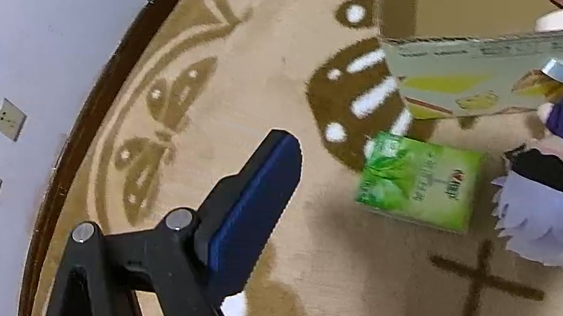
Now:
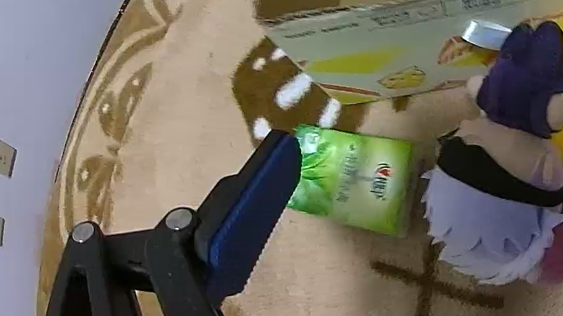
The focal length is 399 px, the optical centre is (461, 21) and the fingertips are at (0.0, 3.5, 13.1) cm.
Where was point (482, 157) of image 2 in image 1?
[557, 164]
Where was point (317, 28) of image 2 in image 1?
[430, 51]
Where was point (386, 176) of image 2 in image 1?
[459, 180]
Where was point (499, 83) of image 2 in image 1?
out of view
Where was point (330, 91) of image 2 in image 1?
[410, 105]
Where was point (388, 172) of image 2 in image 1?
[461, 177]
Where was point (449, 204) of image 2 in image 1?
[525, 202]
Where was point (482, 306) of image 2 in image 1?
[526, 297]
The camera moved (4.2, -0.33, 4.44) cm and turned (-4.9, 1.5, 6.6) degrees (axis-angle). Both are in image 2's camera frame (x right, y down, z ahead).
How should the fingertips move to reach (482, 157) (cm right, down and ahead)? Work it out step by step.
In image 1: (557, 164)
Lens distortion: too large to triangulate
Depth ≈ 14.9 cm
Right of the camera ≈ 0.8 cm
Down from the camera ≈ 5.3 cm
Offset = (right, down, depth) − fingertips = (0.8, 5.3, 14.9) − (0.0, 3.5, 13.1) = (0.8, 1.8, 1.8) cm
Between the fingers? no
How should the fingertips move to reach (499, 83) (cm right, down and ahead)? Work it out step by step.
In image 1: out of view, so can't triangulate
Depth ≈ 16.4 cm
Right of the camera = (x − centre x) × depth / focal length = (499 − 461) × 16.4 / 399 = 1.6 cm
Down from the camera = (y − centre y) × depth / focal length = (83 − 21) × 16.4 / 399 = 2.5 cm
Offset = (right, down, depth) − fingertips = (1.6, 2.5, 16.4) − (0.0, 3.5, 13.1) = (1.6, -1.0, 3.3) cm
Between the fingers? no
